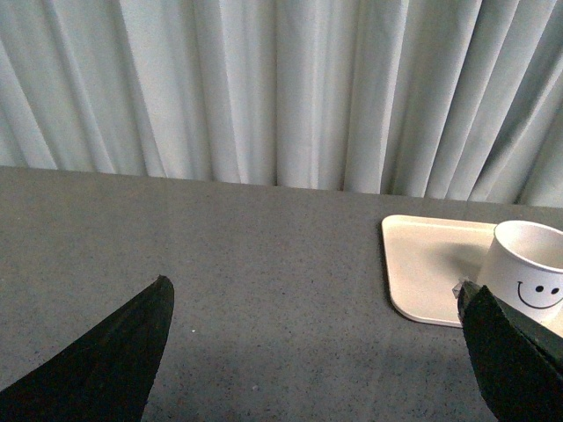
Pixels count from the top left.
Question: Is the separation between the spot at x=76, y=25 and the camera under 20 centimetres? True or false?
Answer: False

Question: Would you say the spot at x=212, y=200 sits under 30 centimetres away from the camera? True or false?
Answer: False

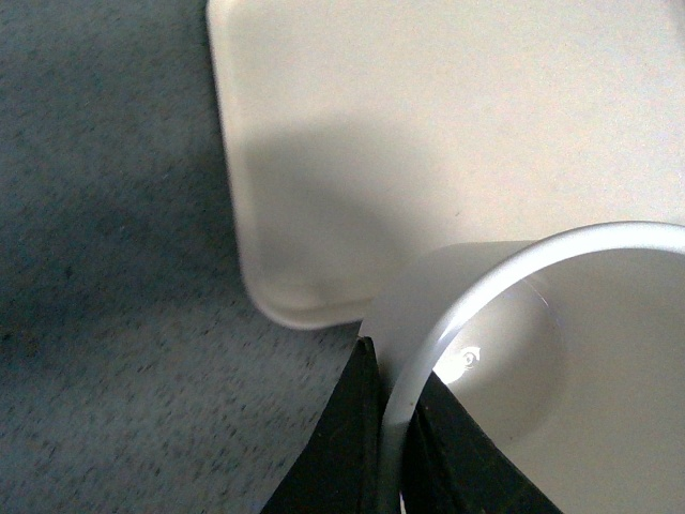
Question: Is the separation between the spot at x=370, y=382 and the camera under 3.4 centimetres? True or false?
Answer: False

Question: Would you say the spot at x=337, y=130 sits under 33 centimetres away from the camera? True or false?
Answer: True

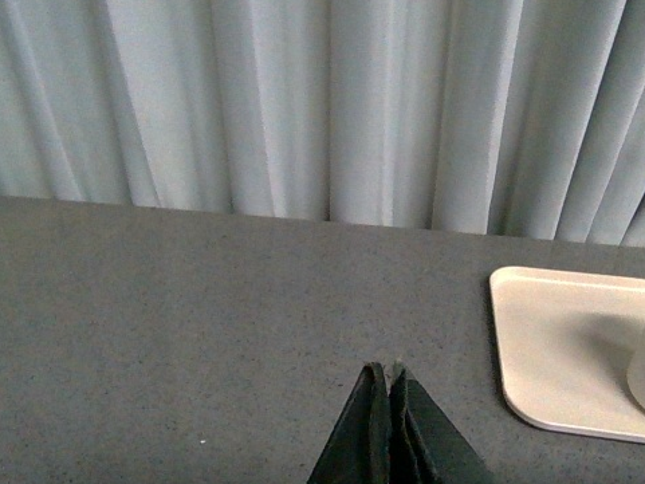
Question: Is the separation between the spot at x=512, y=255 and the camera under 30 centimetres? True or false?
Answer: False

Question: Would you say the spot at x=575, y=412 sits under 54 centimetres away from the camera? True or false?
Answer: True

